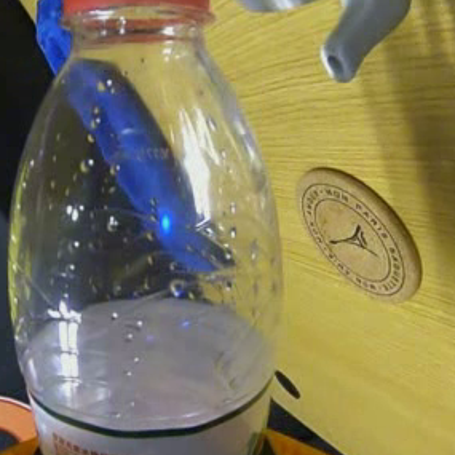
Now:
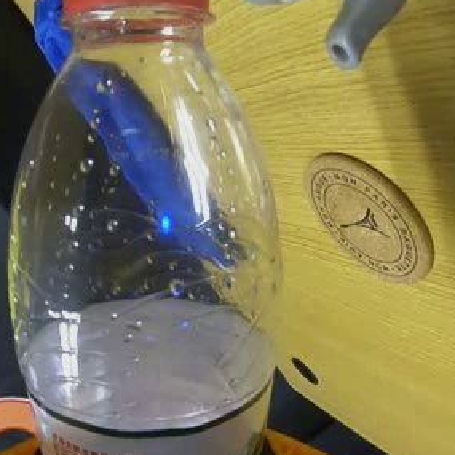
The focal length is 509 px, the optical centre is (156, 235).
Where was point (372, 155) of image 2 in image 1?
[365, 172]
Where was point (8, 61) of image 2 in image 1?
[5, 65]
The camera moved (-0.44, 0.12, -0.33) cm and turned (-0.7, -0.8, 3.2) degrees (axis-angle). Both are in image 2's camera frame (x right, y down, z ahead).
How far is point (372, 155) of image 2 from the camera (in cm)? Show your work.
Same point in image 1: (365, 172)
Lens distortion: too large to triangulate
Depth by eye ≈ 26.3 cm
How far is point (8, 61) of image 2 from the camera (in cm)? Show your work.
Same point in image 1: (5, 65)
Lens distortion: too large to triangulate
Depth by eye ≈ 58.4 cm
